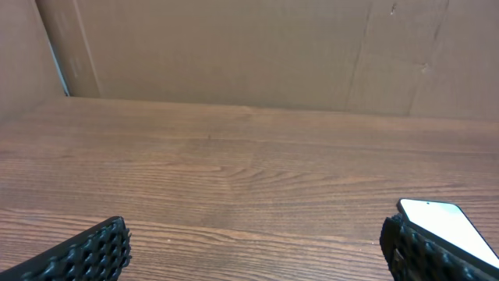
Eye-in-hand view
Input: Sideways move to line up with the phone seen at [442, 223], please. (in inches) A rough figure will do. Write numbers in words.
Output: Nine inches right
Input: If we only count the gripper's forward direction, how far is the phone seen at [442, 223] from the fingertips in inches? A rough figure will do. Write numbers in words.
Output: Six inches
